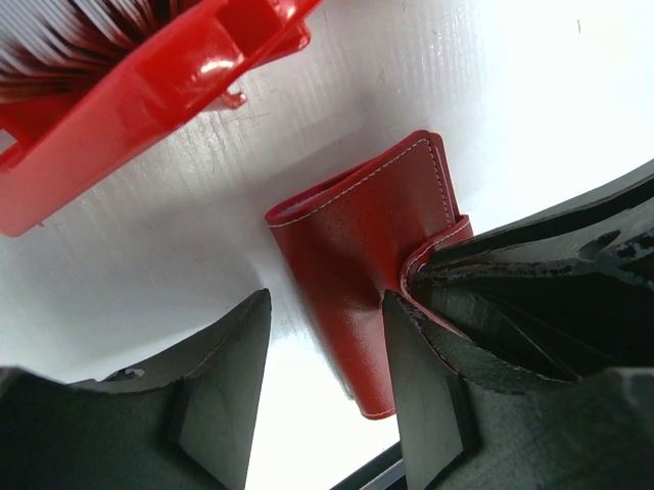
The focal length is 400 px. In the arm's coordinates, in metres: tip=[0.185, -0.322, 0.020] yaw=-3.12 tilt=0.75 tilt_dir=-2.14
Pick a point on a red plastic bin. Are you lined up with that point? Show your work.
Red plastic bin: at (173, 92)
Where the gripper would land if lowered vertically: (312, 291)
Gap right in the image ≈ -0.054 m
Gap up in the image ≈ 0.064 m
Image right, in the arm's axes = (cos(yaw), sin(yaw)) = (cos(-3.12), sin(-3.12)) = (-1.000, -0.022)
Image up, in the arm's axes = (-sin(yaw), cos(yaw)) = (0.022, -1.000)
Move = gap right * image right + gap up * image up = -0.054 * (-1.000, -0.022) + 0.064 * (0.022, -1.000) = (0.055, -0.063) m
Target = tip + move = (0.185, -0.322) + (0.055, -0.063) = (0.240, -0.385) m
Length of the move = sqrt(0.055^2 + (-0.063)^2) = 0.084 m
Lined up (within 0.02 m)? 0.084 >= 0.02, so no
